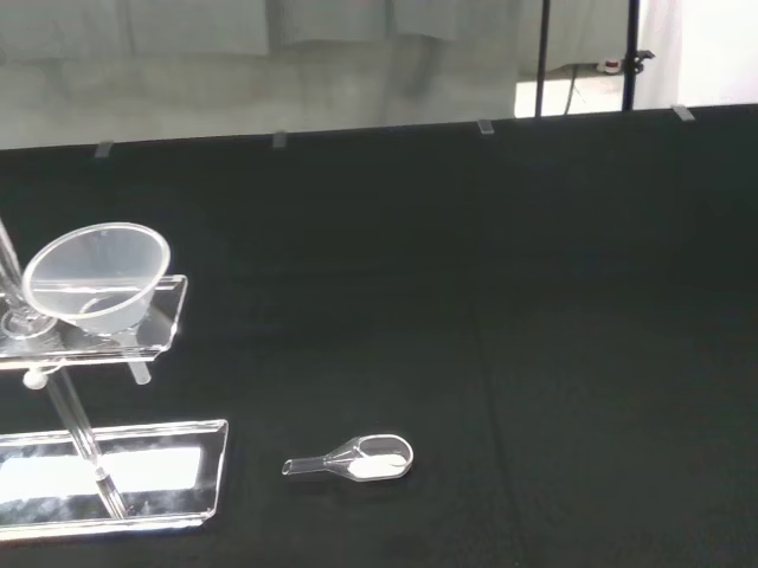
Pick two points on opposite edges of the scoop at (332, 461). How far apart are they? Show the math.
Real span ~ 10.7 cm
Edge pixels: (284, 466), (413, 454)
Span in pixels = sqrt((413 - 284)**2 + (466 - 454)**2) = 130 px
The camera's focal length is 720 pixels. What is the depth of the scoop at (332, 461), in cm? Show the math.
Distance = focal length * real span / span in pixels = 720 * 10.7 / 130 = 59.3 cm
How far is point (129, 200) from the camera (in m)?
0.92
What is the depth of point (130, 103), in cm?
129.2
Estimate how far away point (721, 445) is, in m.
0.60
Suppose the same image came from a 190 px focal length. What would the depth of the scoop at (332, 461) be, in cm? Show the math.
Distance = focal length * real span / span in pixels = 190 * 10.7 / 130 = 15.6 cm
